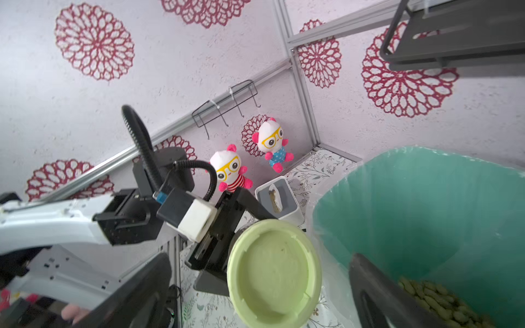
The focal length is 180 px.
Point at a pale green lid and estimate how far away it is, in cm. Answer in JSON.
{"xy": [274, 267], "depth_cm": 14.6}
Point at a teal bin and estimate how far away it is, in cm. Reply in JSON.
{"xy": [427, 210], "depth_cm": 28.8}
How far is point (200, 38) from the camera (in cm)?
59.1
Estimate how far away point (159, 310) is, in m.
0.085
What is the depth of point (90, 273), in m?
0.374
